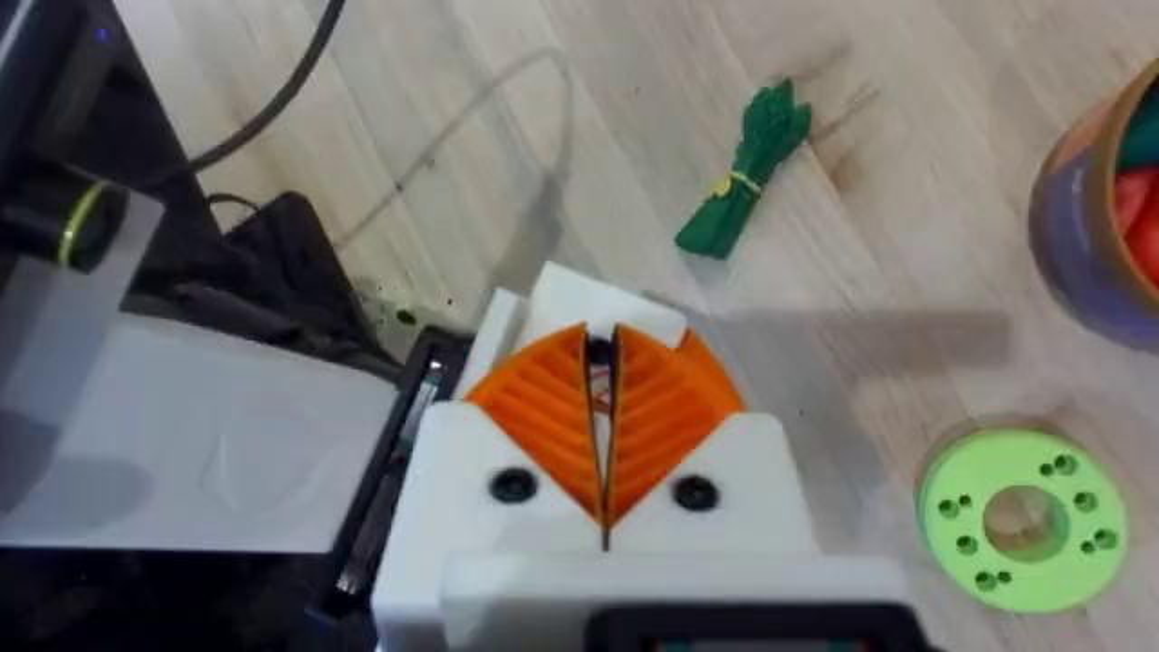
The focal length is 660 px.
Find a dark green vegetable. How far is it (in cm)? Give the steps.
Location: (745, 172)
Endpoints: (697, 254), (794, 92)
Size in pixels = √((794 − 697)² + (254 − 92)²) = 189 px
Real size ≈ 9.7 cm
Distance from the camera = focal length × real size / size in pixels = 660 × 9.7 / 189 = 33.9 cm
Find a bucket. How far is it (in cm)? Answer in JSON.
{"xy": [1103, 200], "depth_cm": 25.2}
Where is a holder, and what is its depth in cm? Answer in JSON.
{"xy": [580, 296], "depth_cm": 20.5}
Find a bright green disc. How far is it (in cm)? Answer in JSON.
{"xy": [1015, 517], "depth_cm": 34.0}
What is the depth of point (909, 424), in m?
0.35
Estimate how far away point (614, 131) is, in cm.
39.4
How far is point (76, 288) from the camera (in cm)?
14.2
